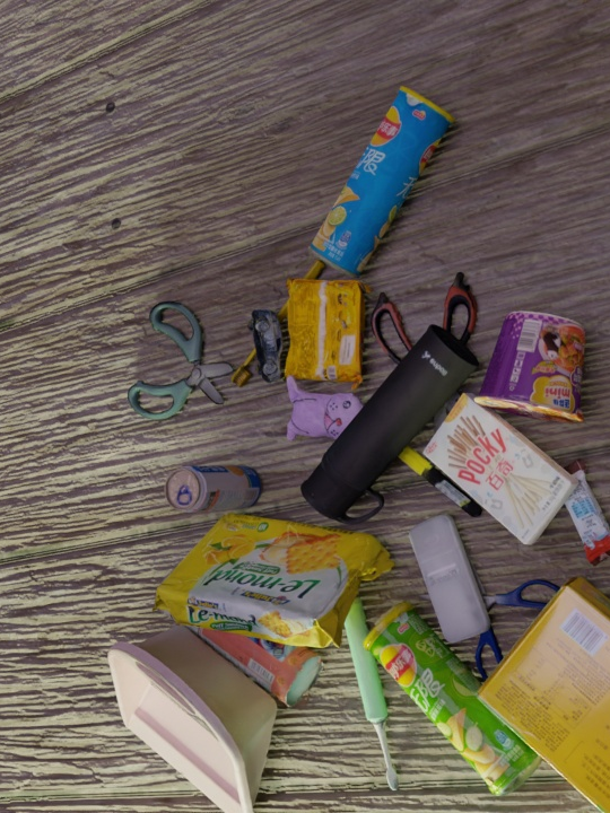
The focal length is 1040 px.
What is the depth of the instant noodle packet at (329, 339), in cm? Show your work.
Edges: (324, 279), (324, 381)
True span across the line of sight ~ 12.0 cm
Apparent span = 381 - 279 = 102 px
Depth = focal length * true span / apparent span = 1040 * 12.0 / 102 = 122.4 cm
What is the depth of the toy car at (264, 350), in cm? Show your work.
Edges: (263, 309), (275, 382)
True span across the line of sight ~ 8.9 cm
Apparent span = sqrt((275 - 263)**2 + (382 - 309)**2) = 74 px
Depth = focal length * true span / apparent span = 1040 * 8.9 / 74 = 125.1 cm
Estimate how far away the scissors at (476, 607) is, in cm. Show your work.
Edges: (427, 521), (539, 610)
True span across the line of sight ~ 15.6 cm
Apparent span = sqrt((539 - 427)**2 + (610 - 521)**2) = 143 px
Depth = focal length * true span / apparent span = 1040 * 15.6 / 143 = 113.5 cm
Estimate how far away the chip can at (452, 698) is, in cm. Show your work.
Edges: (380, 617), (524, 781)
True span across the line of sight ~ 23.4 cm
Apparent span = sqrt((524 - 380)**2 + (781 - 617)**2) = 218 px
Depth = focal length * true span / apparent span = 1040 * 23.4 / 218 = 111.6 cm
